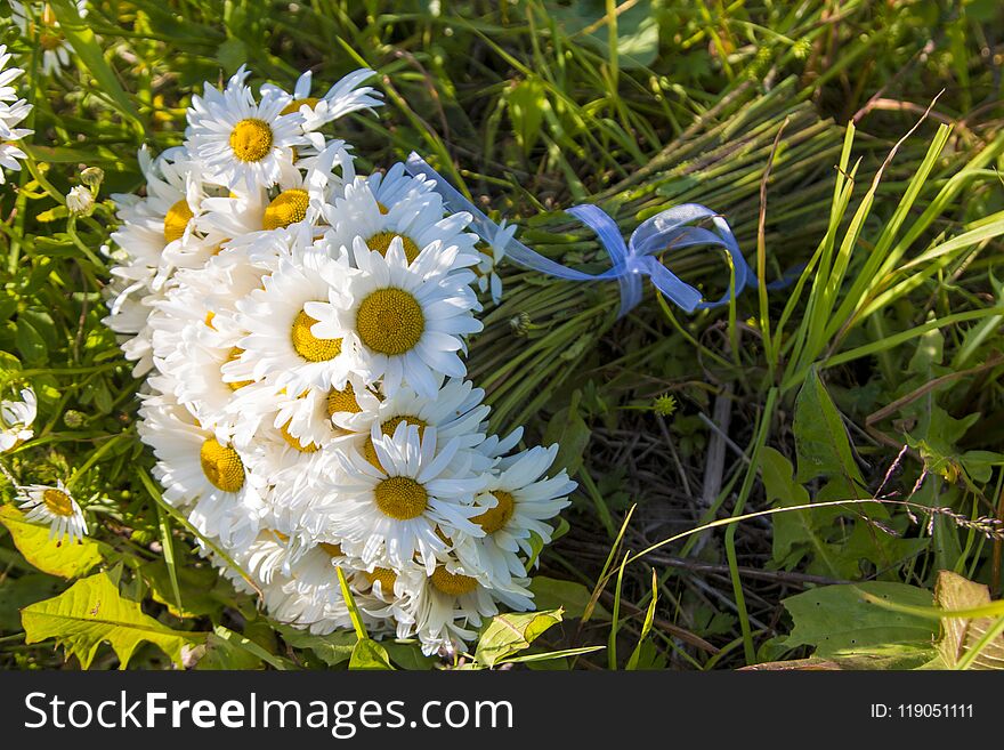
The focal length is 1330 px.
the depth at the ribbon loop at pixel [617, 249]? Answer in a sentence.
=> The ribbon loop at pixel [617, 249] sits 541 mm from the camera.
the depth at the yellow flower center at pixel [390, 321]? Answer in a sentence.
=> The yellow flower center at pixel [390, 321] sits 459 mm from the camera.
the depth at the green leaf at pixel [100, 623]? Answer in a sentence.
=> The green leaf at pixel [100, 623] sits 522 mm from the camera.
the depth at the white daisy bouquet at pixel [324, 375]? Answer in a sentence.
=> The white daisy bouquet at pixel [324, 375] sits 453 mm from the camera.
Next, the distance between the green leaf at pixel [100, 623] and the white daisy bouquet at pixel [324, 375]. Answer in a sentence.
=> The green leaf at pixel [100, 623] and the white daisy bouquet at pixel [324, 375] sit about 153 mm from each other.
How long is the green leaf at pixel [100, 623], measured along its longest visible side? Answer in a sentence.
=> The actual length of the green leaf at pixel [100, 623] is close to 72 mm.
